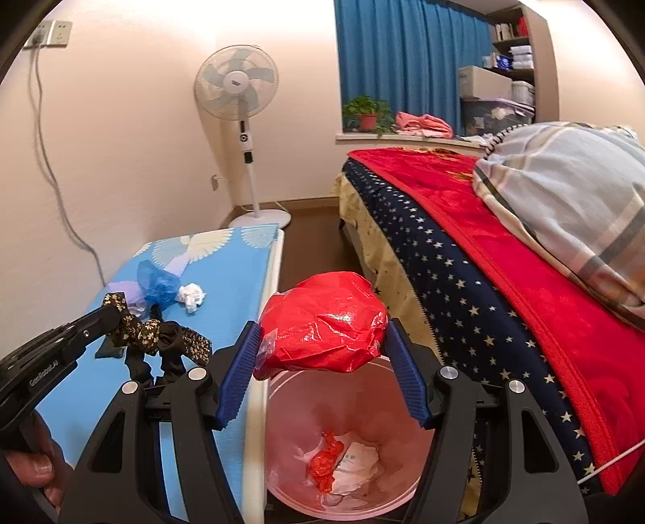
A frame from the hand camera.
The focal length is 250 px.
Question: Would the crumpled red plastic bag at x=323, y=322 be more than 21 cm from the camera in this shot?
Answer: no

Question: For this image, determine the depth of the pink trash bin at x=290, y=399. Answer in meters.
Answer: about 0.350 m

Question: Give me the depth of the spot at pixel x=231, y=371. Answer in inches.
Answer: about 3.0 in

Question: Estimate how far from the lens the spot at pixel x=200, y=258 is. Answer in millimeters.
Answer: about 550 mm

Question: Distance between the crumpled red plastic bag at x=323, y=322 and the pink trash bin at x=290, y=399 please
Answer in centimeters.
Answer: about 30.7 cm

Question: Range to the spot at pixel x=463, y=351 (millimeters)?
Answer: about 244 mm

